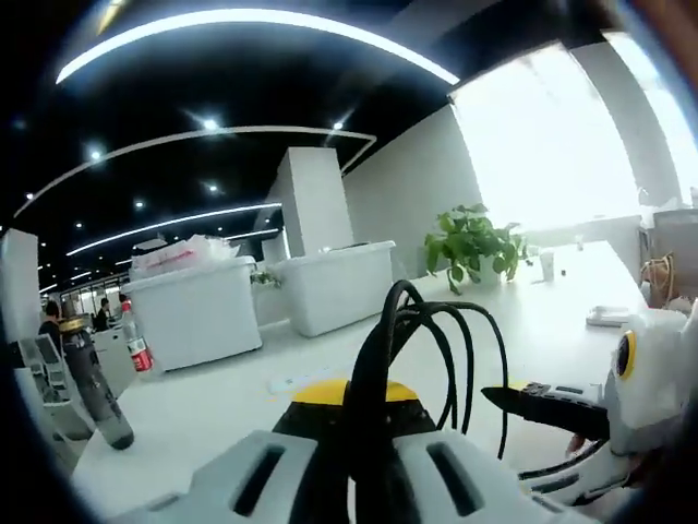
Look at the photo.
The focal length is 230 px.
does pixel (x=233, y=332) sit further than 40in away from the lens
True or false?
false
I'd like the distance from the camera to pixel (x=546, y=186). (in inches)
57.6in.
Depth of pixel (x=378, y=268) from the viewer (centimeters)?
It's roughly 73.9cm from the lens.
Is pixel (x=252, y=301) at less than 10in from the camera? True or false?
false
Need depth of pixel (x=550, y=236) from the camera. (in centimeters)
I'd estimate 153.8cm.
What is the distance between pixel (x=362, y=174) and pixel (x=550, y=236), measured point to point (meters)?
Somewhere around 3.084m.
